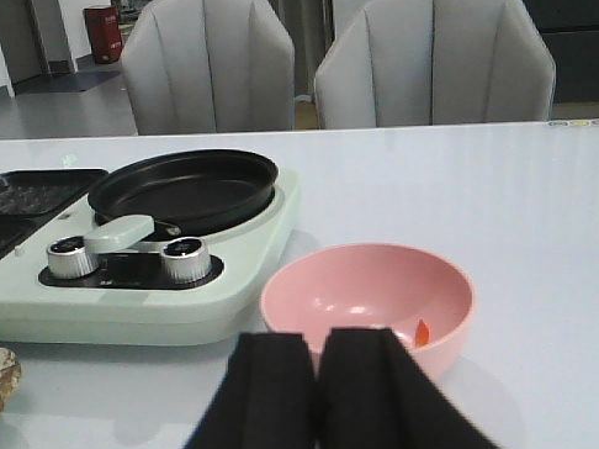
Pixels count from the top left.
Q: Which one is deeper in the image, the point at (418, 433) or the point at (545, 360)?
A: The point at (545, 360)
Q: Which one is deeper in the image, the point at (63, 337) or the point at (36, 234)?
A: The point at (36, 234)
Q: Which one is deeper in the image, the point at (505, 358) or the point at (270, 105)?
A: The point at (270, 105)
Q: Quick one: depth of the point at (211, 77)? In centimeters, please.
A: 180.4 cm
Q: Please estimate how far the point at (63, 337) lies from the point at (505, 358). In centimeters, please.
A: 29.7 cm
